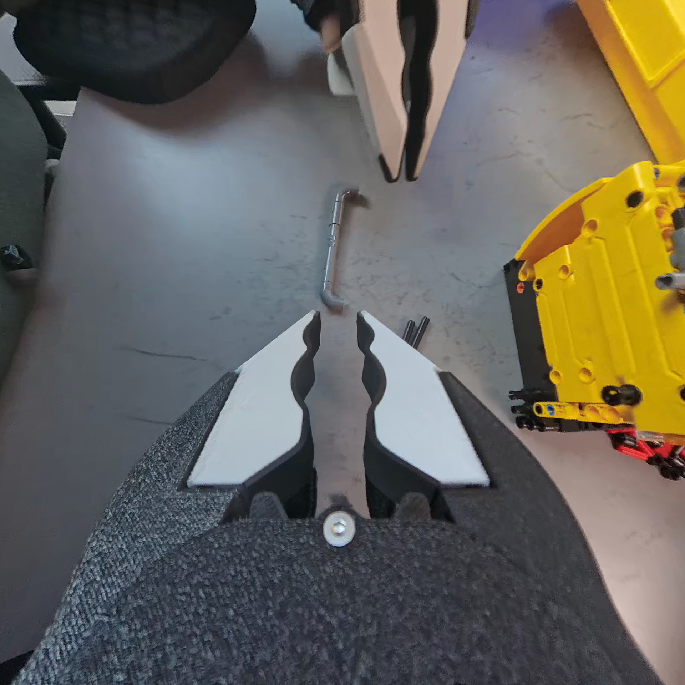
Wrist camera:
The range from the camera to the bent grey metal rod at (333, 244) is 184 millimeters.
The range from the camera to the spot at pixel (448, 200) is 201 millimeters.
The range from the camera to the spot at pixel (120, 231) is 182 millimeters.
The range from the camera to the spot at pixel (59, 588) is 142 millimeters.
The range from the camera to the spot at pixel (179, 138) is 198 millimeters.
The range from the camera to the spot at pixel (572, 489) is 167 millimeters.
